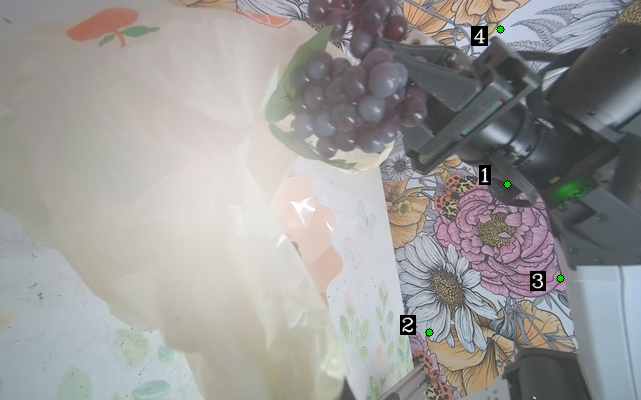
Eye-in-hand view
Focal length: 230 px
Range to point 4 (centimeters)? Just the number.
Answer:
54.5
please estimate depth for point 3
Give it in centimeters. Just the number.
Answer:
61.9
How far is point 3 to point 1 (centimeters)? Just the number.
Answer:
62.2
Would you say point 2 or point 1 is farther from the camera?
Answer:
point 2
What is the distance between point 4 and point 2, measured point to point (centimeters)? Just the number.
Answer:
83.1
